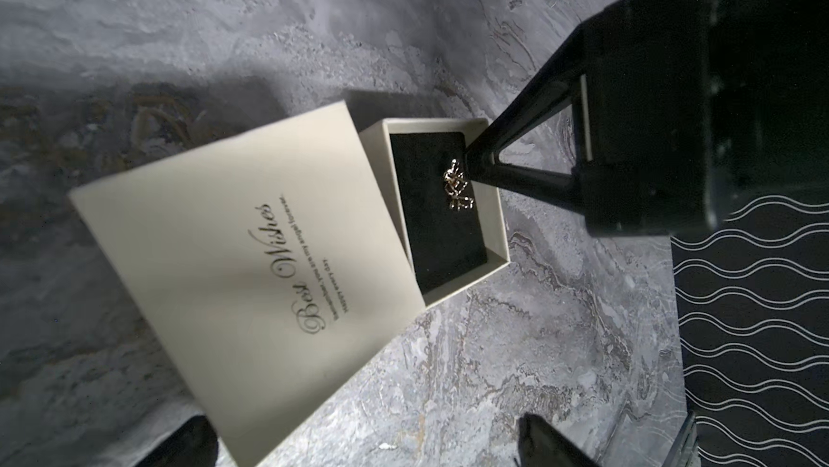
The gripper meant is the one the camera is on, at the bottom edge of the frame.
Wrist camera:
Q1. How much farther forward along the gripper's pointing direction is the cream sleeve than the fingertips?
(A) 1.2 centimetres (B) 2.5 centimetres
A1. A

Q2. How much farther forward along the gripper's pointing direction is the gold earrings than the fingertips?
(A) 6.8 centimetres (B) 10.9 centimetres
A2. B

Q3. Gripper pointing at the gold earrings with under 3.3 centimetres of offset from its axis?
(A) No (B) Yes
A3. A

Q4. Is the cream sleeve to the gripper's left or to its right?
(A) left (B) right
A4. A

